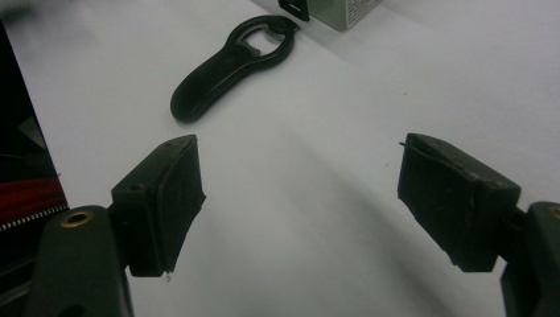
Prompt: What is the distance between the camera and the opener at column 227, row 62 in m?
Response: 0.183 m

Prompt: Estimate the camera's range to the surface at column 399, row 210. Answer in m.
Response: 0.127 m

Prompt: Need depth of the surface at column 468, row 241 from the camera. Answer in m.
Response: 0.071 m

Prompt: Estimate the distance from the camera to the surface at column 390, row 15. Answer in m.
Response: 0.179 m

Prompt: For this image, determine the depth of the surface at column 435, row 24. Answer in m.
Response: 0.167 m

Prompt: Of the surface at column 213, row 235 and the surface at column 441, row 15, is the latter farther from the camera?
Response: yes

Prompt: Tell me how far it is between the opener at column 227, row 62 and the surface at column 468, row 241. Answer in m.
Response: 0.160 m

